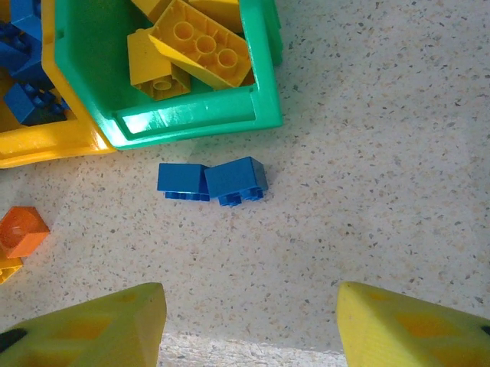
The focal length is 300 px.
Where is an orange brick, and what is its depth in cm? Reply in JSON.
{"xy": [24, 229], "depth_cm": 25.8}
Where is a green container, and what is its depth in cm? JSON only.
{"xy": [93, 27], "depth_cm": 18.6}
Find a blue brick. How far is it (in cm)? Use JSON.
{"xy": [182, 180], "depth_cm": 19.4}
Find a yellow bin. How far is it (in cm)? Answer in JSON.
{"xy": [77, 135], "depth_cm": 20.8}
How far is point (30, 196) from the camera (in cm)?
27.4
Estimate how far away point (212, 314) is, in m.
0.213
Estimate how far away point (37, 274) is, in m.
0.264
